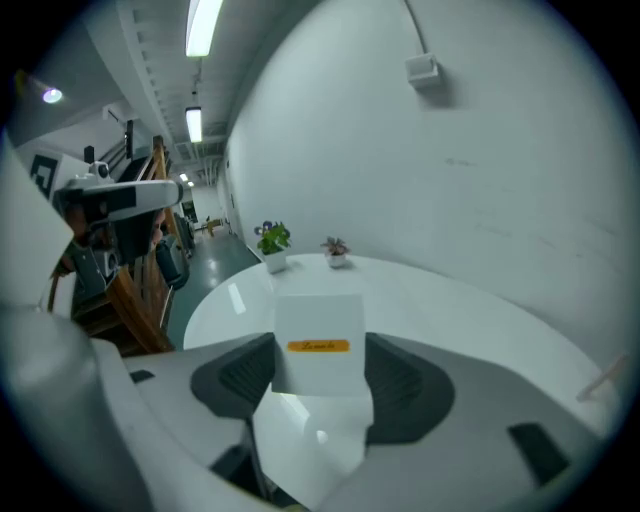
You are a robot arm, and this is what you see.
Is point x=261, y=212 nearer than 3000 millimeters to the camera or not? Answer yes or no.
Yes
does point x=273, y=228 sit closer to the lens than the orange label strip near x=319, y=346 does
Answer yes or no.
No
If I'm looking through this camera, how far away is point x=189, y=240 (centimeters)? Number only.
292.2
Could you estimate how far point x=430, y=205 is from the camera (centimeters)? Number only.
36.2
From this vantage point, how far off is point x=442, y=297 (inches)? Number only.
11.9
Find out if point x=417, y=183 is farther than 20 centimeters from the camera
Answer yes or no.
Yes
